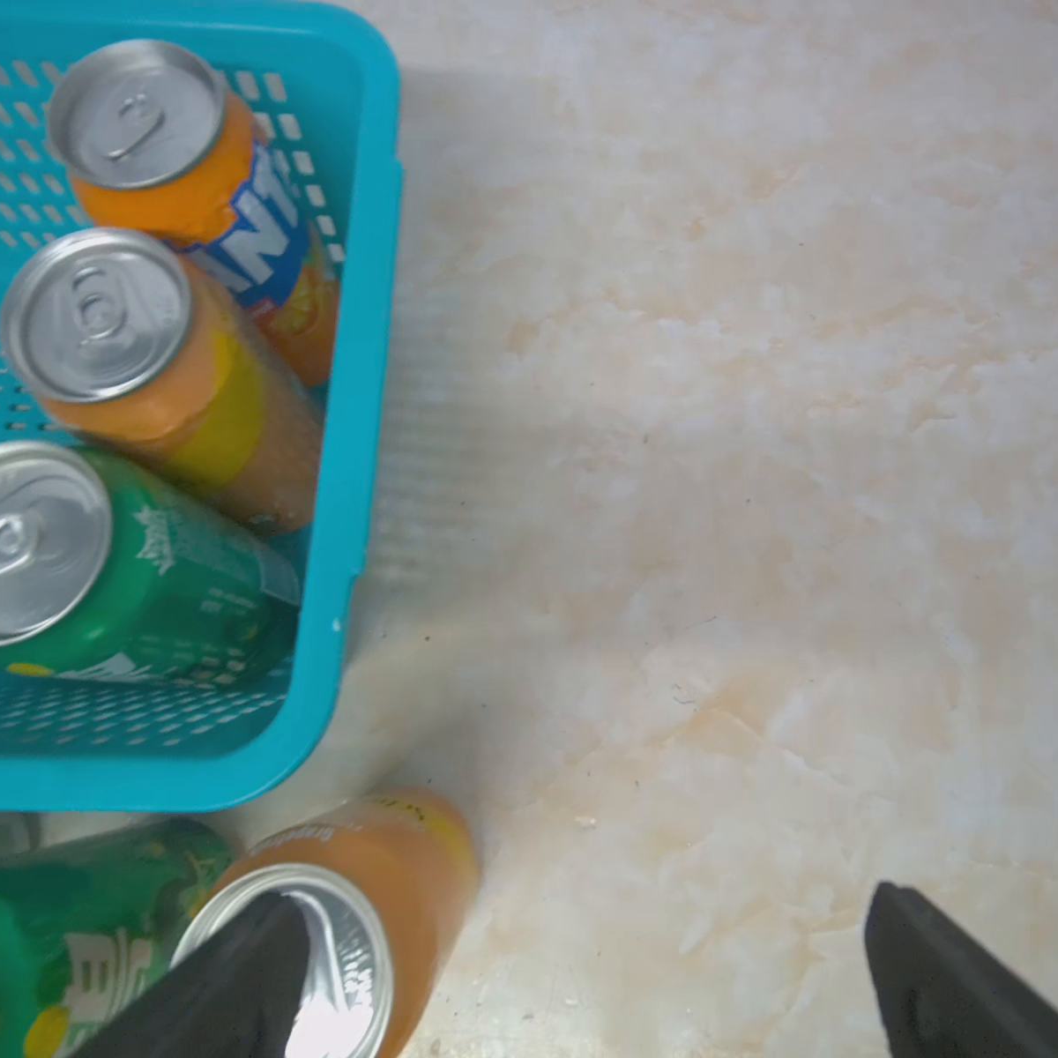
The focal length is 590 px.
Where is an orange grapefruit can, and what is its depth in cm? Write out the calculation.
Position in the image: (375, 868)
Endpoints: (251, 848), (437, 974)
Size in pixels = sqrt((437 - 251)^2 + (974 - 848)^2) = 225 px
True size: about 5.9 cm
Distance = focal length * true size / size in pixels = 590 * 5.9 / 225 = 15.5 cm
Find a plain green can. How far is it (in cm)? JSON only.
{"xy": [63, 560], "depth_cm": 16.1}
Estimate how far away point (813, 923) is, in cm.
25.2
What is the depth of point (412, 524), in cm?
28.3
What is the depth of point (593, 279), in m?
0.312
